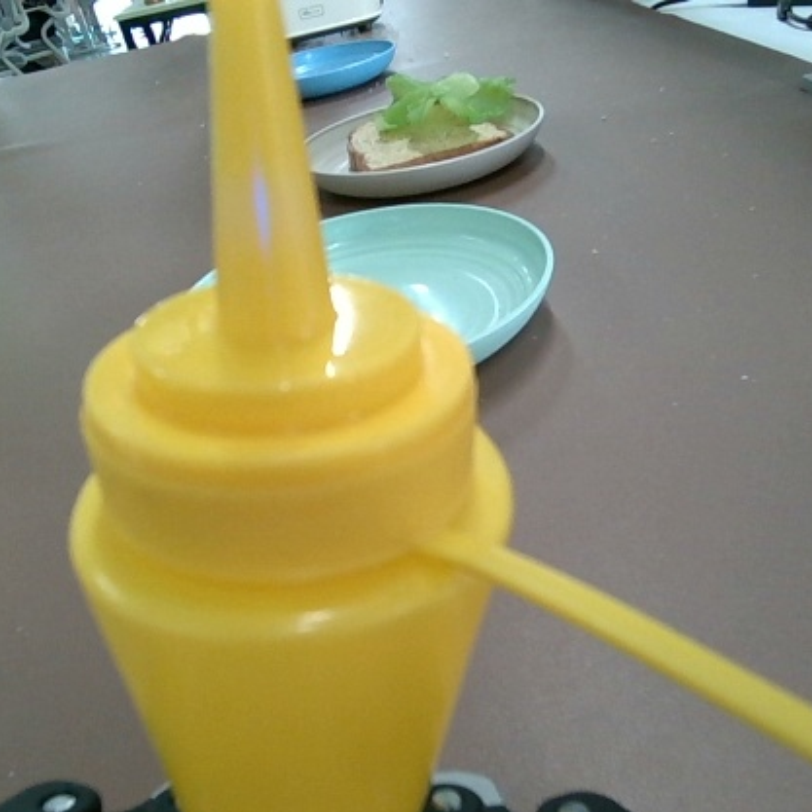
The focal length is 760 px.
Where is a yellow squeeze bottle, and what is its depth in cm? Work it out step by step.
Position in the image: (283, 433)
Edge pixels: (82, 414), (493, 542)
Span in pixels = √((493 − 82)² + (542 − 414)²) = 430 px
True span ≈ 3.9 cm
Depth = focal length × true span ÷ span in pixels = 760 × 3.9 ÷ 430 = 6.9 cm
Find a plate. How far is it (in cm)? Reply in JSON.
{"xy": [528, 108], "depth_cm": 60.0}
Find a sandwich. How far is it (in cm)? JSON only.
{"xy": [446, 117], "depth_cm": 57.8}
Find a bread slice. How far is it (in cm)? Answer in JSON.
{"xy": [378, 150], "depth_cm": 57.8}
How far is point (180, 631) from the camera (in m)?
0.064
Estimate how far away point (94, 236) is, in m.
0.614
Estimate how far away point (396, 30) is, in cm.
114.5
